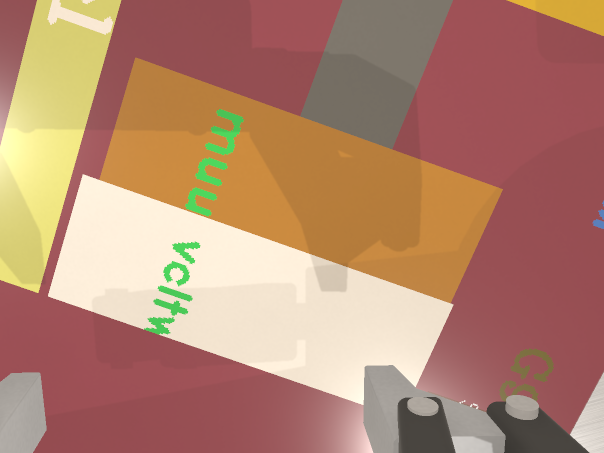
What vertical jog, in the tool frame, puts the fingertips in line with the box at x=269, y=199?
Up: 33 mm

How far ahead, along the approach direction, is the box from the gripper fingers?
25 mm

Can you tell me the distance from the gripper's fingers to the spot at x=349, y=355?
40 mm

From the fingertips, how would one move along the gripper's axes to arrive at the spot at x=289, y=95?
Right: 17 mm / up: 55 mm / forward: 25 mm

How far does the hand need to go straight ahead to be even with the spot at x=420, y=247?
23 mm

